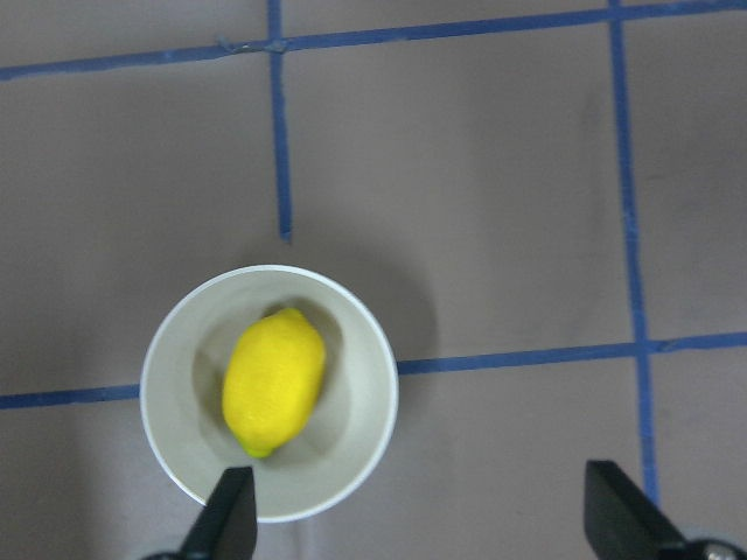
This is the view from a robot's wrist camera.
The left/right displacement of the lemon relative to the tool tip is 3 inches to the left.
The remaining forward travel before the fingers are even with the lemon is 7 inches.
